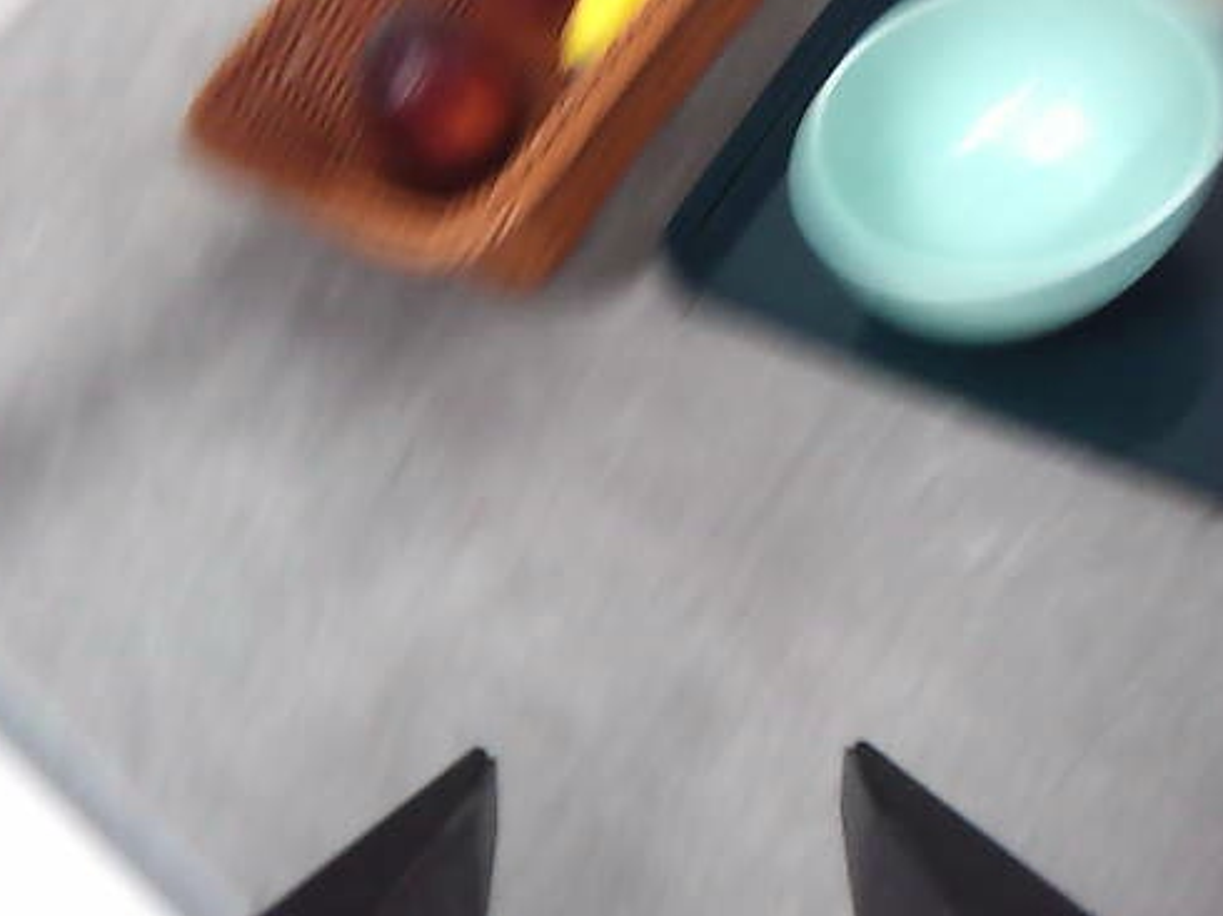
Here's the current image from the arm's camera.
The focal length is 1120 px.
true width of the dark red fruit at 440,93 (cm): 6
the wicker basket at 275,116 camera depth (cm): 49
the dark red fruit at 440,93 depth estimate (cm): 44
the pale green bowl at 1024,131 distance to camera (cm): 38
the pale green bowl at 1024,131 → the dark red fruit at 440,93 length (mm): 218
